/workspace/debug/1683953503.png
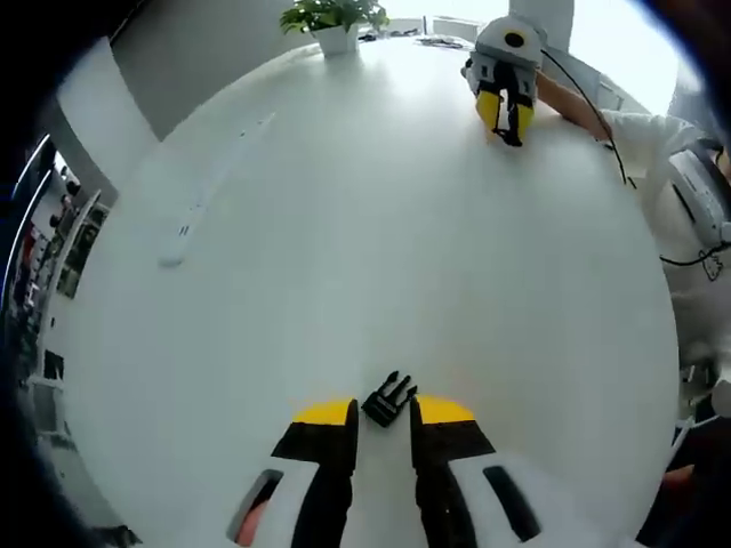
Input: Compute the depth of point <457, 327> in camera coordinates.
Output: 14.9 cm
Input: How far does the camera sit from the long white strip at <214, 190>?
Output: 23.9 cm
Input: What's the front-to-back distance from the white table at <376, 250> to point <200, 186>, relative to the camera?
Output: 7.4 cm
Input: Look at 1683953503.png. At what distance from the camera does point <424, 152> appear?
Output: 22.2 cm
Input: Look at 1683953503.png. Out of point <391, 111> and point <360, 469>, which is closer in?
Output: point <360, 469>
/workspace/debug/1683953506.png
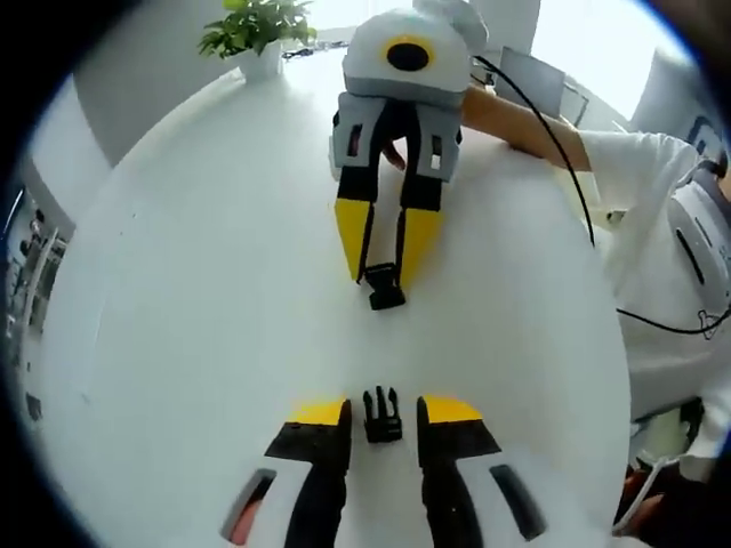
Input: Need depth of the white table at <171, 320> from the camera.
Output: 14.7 cm
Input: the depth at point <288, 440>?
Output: 7.0 cm
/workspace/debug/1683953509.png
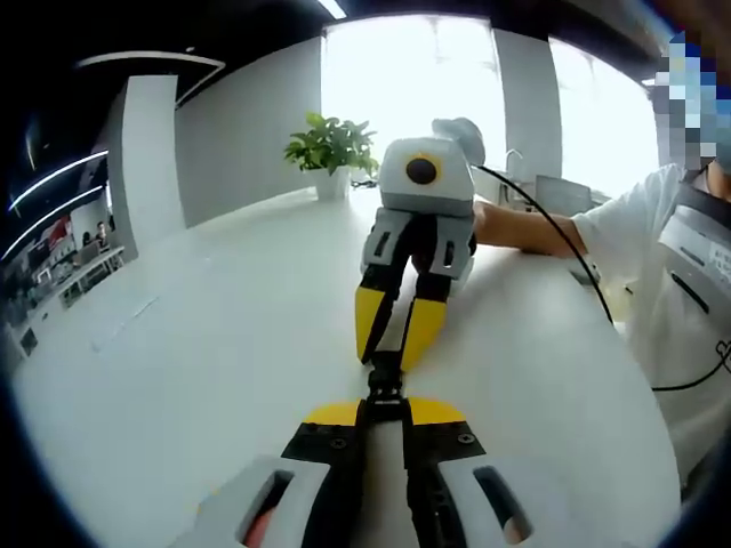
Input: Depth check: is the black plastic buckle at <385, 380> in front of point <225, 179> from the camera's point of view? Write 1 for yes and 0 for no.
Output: 1
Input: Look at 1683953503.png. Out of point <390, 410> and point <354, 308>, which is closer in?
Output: point <390, 410>
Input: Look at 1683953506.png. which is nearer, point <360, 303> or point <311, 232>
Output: point <360, 303>
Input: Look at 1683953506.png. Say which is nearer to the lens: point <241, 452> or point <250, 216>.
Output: point <241, 452>
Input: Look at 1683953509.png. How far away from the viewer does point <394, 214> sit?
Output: 20.3 cm
